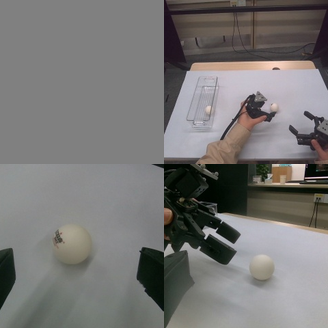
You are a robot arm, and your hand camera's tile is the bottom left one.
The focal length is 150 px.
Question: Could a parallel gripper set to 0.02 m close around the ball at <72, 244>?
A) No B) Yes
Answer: A

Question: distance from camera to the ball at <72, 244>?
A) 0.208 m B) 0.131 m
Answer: B

